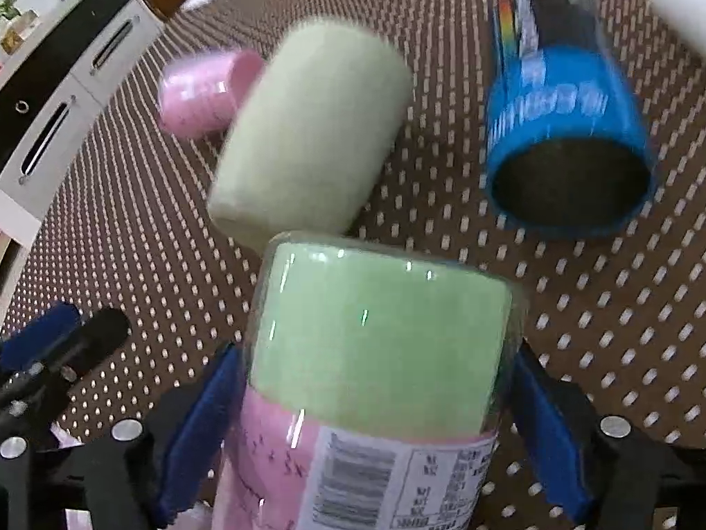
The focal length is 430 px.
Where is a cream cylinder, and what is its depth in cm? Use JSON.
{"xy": [310, 124], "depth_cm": 17.4}
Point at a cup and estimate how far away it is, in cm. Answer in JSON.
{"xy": [369, 429], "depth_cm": 7.4}
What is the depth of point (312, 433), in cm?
7.5
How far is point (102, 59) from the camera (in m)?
1.130
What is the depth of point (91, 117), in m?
1.100
